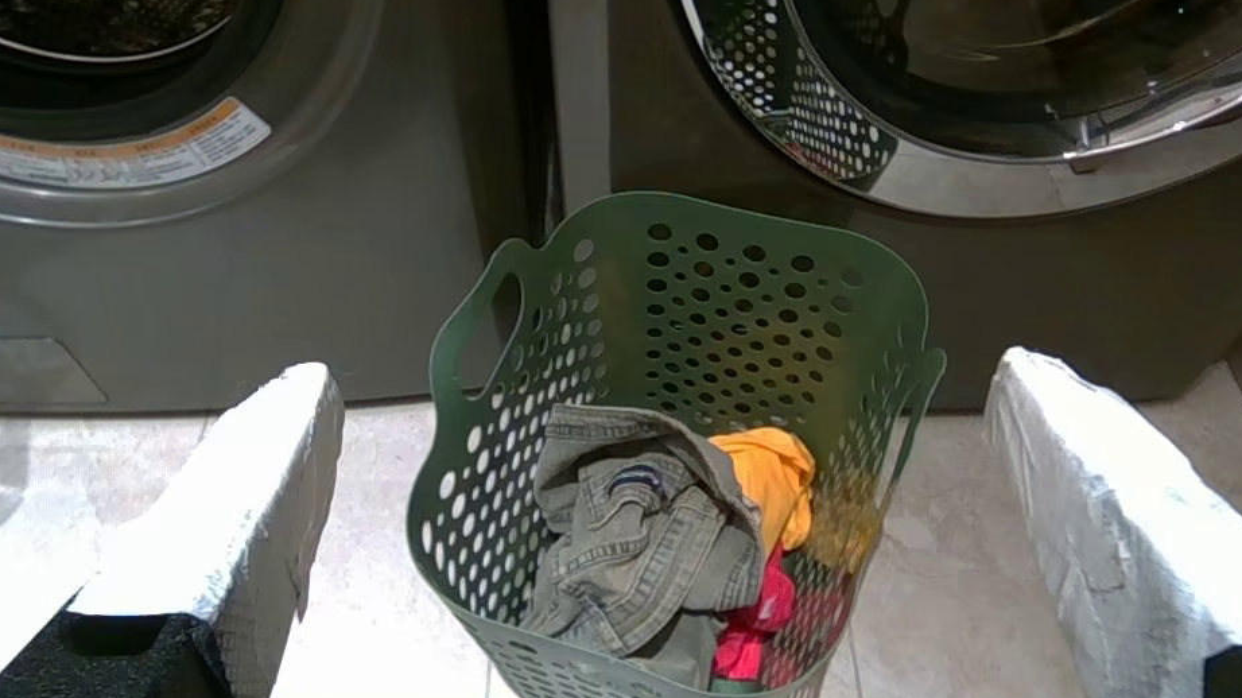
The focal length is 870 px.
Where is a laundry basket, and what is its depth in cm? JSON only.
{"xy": [720, 315], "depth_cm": 78.4}
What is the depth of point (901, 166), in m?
0.65
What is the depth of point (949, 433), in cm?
93.9
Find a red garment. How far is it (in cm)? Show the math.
Pixel: (756, 623)
Edges: (726, 678), (785, 572)
Span in pixels = sqrt((785 - 726)^2 + (678 - 572)^2) = 121 px
Real span: about 11.0 cm
Depth = focal length * real span / span in pixels = 870 * 11.0 / 121 = 79.1 cm
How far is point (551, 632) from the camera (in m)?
0.71
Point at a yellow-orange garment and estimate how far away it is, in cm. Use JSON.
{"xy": [773, 461], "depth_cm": 80.2}
